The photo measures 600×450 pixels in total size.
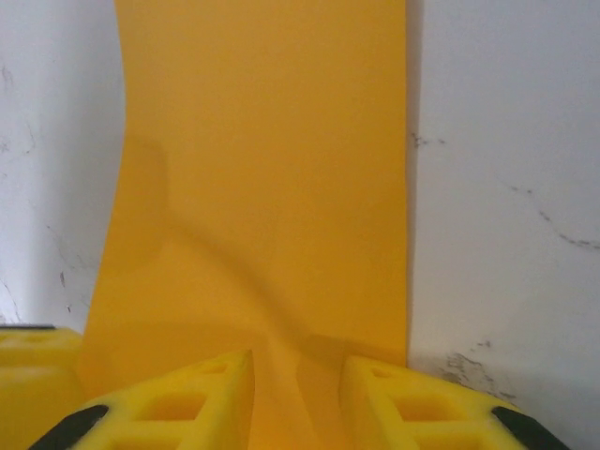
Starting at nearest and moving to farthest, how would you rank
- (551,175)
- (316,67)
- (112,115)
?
(551,175), (316,67), (112,115)

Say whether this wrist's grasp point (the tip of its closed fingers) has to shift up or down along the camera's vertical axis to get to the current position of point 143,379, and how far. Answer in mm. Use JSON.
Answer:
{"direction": "down", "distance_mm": 26}

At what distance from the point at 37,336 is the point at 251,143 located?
0.102m

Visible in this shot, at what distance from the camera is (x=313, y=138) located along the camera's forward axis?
8.5 centimetres

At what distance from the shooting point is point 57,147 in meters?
0.163

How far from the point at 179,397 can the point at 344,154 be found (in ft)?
0.196

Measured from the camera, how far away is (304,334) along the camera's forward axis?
0.097 metres

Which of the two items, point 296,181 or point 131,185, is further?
point 131,185

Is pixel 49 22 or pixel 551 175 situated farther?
pixel 49 22

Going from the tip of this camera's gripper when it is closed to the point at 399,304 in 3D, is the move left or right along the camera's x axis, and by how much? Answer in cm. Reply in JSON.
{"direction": "right", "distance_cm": 2.1}

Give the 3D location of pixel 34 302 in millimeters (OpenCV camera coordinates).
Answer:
(-159, 44, 219)

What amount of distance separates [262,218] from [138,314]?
82 mm

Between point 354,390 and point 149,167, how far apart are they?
9.5cm

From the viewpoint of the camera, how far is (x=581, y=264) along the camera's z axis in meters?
0.060

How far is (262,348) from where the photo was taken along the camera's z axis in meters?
0.107

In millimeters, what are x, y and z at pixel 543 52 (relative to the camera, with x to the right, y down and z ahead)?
(39, -28, 58)

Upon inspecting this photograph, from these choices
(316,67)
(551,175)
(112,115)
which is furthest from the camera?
(112,115)

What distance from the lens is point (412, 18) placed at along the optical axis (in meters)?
0.068

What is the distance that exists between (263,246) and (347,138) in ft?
0.122

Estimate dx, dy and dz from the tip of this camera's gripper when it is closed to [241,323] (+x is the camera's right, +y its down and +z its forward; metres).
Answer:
(-0.018, -0.007, 0.018)

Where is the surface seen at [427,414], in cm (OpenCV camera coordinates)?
(2.5, 3.6, 7.1)

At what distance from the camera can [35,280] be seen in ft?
0.692

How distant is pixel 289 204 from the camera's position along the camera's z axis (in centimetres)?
9.2

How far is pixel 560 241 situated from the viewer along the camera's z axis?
0.061 meters

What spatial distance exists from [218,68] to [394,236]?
0.210ft

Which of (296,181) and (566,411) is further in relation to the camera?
(296,181)

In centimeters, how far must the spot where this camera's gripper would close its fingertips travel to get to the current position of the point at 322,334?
1.0
